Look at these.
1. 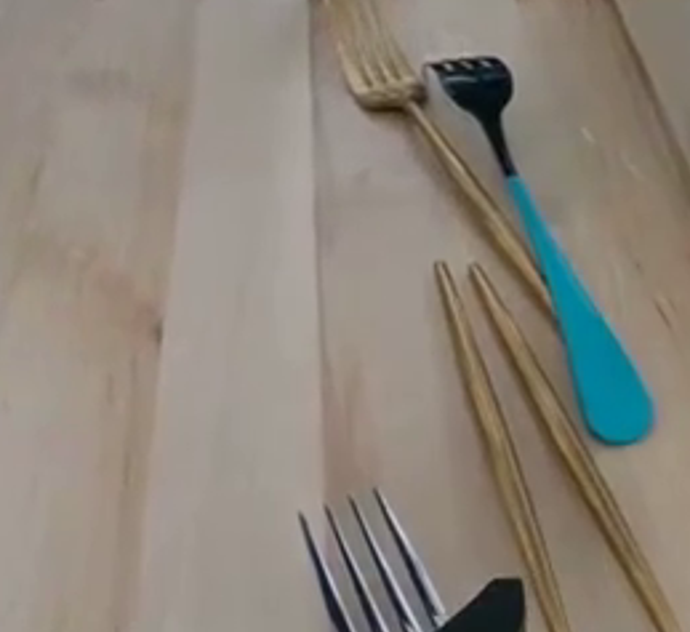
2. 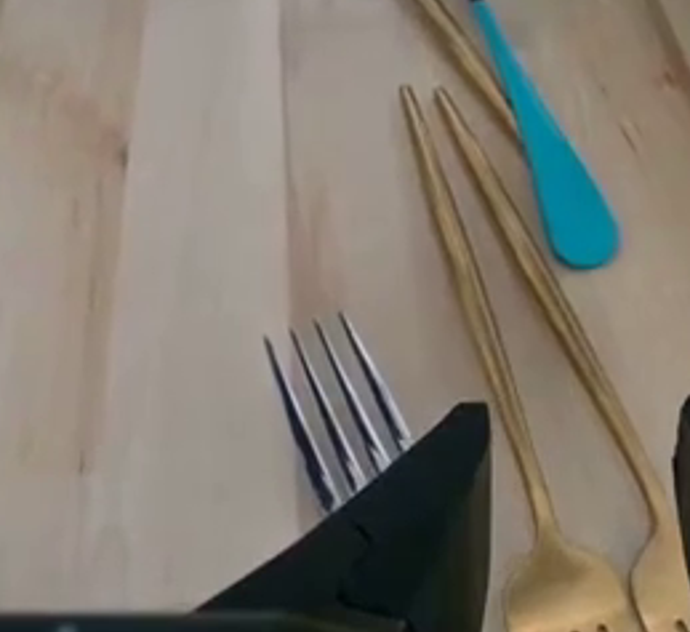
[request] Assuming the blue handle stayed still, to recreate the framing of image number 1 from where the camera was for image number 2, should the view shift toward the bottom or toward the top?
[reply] Toward the top.
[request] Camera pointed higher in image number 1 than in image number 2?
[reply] Yes.
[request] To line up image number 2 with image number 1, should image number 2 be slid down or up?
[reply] Down.
